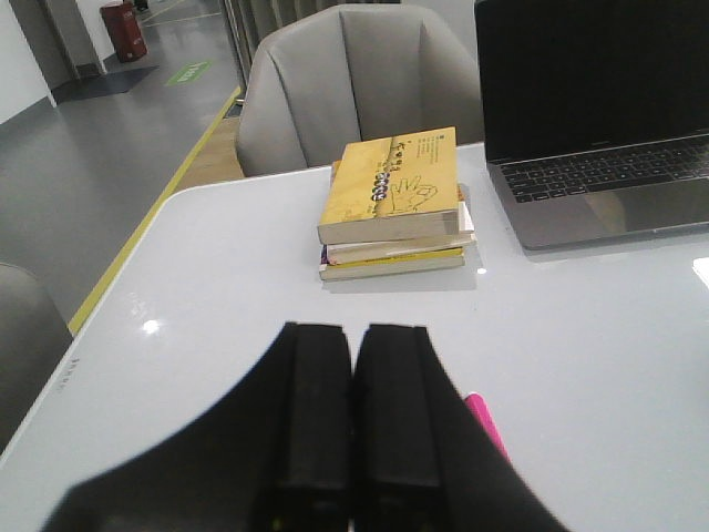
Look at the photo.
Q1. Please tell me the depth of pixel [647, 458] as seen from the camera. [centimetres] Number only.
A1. 35.8

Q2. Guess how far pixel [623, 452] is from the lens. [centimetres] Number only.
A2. 36.5

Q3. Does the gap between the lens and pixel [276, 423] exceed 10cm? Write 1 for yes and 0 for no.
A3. 0

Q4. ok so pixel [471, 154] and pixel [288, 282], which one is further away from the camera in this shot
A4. pixel [471, 154]

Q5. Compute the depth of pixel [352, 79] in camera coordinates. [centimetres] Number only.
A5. 107.9

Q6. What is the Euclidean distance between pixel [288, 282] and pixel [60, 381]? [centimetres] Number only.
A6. 23.9

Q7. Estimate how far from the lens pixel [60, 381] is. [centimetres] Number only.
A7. 52.4

